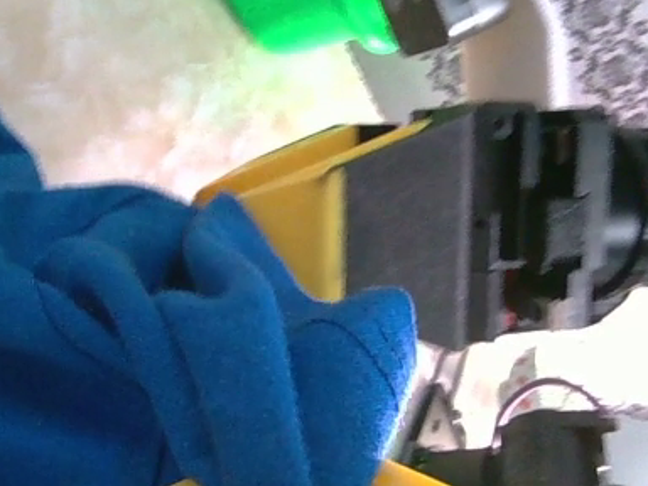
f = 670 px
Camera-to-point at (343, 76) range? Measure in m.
It's roughly 0.606m from the lens.

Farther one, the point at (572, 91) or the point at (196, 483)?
The point at (572, 91) is farther.

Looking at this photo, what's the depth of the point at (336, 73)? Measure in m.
I'd say 0.598m.

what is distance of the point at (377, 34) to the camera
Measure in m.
0.443m.

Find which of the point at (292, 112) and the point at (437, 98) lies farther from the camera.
The point at (437, 98) lies farther out.

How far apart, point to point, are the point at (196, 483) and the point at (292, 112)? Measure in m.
Around 0.462m, point to point.

